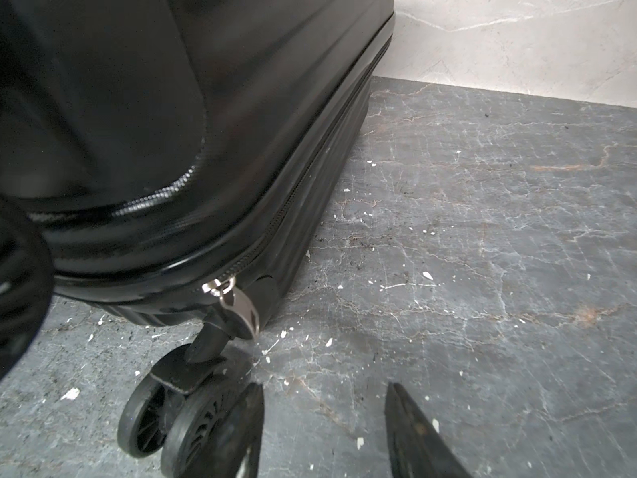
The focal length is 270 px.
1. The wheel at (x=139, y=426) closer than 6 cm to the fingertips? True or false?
False
